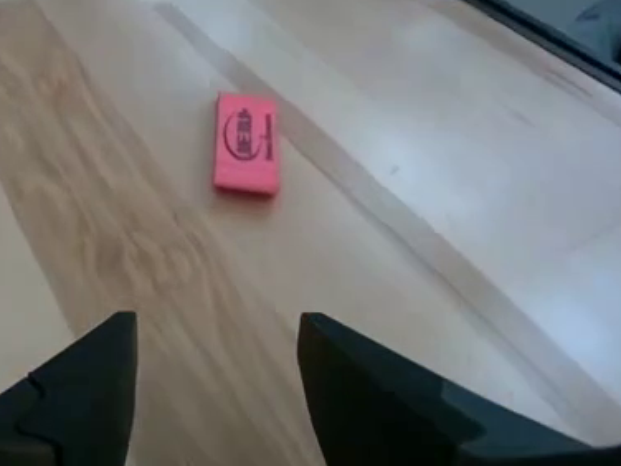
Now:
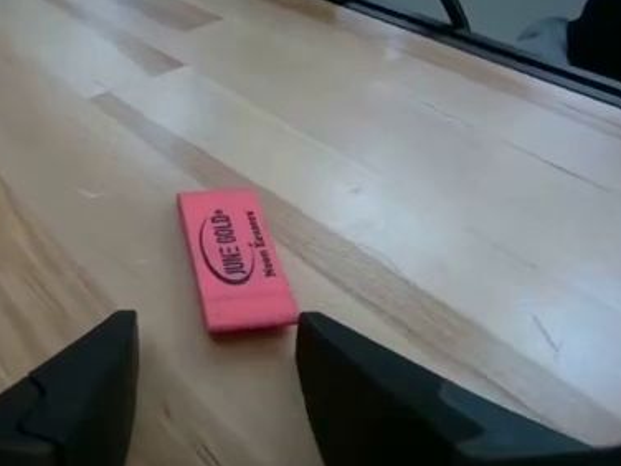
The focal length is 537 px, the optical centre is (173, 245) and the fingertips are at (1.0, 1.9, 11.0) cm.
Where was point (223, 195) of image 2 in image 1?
[251, 99]
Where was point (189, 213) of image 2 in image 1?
[222, 108]
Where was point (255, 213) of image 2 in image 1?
[271, 116]
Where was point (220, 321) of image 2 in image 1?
[224, 179]
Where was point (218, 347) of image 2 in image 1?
[222, 202]
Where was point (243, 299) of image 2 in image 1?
[245, 171]
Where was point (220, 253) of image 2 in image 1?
[237, 139]
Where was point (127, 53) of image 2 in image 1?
out of view
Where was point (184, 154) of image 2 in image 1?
[226, 64]
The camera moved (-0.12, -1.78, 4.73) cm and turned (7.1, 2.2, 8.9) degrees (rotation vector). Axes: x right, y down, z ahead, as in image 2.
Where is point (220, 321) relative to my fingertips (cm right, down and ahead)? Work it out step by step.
Match in image 1: (224, 179)
Lens distortion: small
With the camera's turn undone = (224, 179) rotated by (-7.1, -2.2, -8.9) degrees = (197, 240)
Shift in y = 240 − 321 = -81 px
Pixels from centre = 240 − 245 = -5 px
Depth = (focal length × move down − pixels from centre × move ahead) / shift = (537 × (-1.78) − (-5) × 4.73) / (-81) = (-955.86 − (-23.65)) / (-81) = -932.21 / (-81) = 11.5 cm
Right of the camera = (x − centre x) × depth / focal length = (220 − 173) × 11.5 / 537 = 1.0 cm
Down from the camera = (y − centre y) × depth / focal length = (321 − 245) × 11.5 / 537 = 1.6 cm
From the fingertips = (right, down, depth) − fingertips = (1.0, 1.6, 11.5) − (1.0, 1.9, 11.0) = (0.0, -0.3, 0.5) cm
Between the fingers? maybe
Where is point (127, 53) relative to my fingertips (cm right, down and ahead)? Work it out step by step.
Match in image 1: out of view, so can't triangulate
Depth ≈ 21.3 cm
Right of the camera = (x − centre x) × depth / focal length = (127 − 173) × 21.3 / 537 = -1.8 cm
Down from the camera = (y − centre y) × depth / focal length = (53 − 245) × 21.3 / 537 = -7.6 cm
From the fingertips = (right, down, depth) − fingertips = (-1.8, -7.6, 21.3) − (1.0, 1.9, 11.0) = (-2.8, -9.5, 10.3) cm
Between the fingers? no
